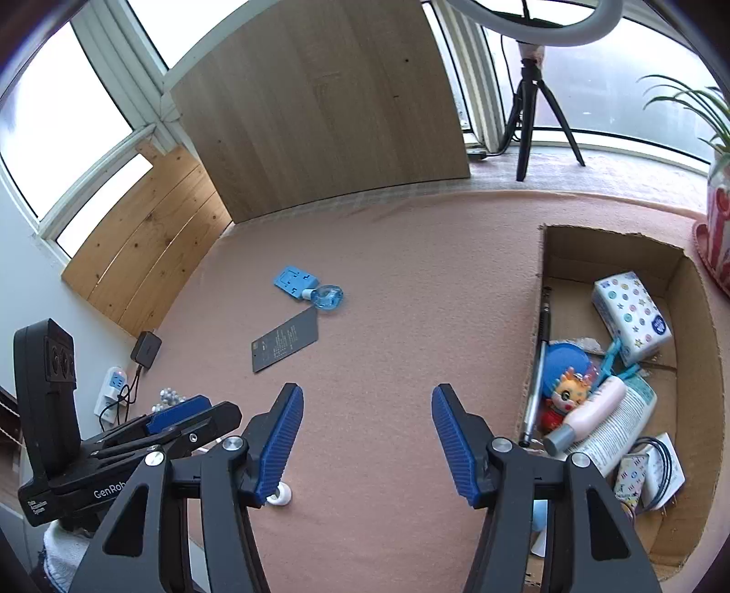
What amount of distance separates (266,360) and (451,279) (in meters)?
0.228

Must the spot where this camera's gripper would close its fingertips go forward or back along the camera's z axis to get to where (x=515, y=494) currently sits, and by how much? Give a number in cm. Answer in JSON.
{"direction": "back", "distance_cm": 7.6}

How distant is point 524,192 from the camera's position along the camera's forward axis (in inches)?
12.24

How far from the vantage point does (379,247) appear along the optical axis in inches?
14.04

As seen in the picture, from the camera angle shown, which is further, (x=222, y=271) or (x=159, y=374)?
(x=222, y=271)

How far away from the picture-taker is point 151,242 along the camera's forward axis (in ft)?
1.581

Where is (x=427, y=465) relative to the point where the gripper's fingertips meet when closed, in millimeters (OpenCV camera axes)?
(46, 78, 64)

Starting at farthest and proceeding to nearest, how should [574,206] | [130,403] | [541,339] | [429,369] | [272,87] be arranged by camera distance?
1. [130,403]
2. [272,87]
3. [574,206]
4. [429,369]
5. [541,339]

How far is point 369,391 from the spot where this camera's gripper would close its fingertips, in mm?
123

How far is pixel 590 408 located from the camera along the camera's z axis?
126 mm

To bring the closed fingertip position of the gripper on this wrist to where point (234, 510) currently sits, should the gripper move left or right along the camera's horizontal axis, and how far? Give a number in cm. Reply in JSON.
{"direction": "left", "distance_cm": 3.2}

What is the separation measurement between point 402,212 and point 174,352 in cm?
44.5

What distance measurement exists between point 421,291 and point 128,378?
61.5 centimetres

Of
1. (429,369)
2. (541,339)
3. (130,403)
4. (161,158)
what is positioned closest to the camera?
(541,339)

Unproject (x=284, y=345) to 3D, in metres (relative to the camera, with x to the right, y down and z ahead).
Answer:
(-0.095, 0.033, 0.319)

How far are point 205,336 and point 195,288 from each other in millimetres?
179

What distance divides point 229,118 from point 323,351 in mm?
502

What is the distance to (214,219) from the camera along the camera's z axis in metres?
0.612

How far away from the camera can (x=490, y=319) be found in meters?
0.243

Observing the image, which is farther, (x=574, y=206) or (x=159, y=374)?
(x=159, y=374)

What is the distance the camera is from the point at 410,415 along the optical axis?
0.222 meters

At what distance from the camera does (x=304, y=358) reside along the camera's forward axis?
29.8 centimetres

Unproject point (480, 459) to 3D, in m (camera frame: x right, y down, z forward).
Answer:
(0.032, 0.040, 0.068)

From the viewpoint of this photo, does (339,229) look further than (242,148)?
No

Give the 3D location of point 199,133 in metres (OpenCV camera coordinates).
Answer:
(-0.372, -0.408, 0.447)

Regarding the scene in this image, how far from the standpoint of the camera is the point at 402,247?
1.119ft

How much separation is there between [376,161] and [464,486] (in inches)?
18.34
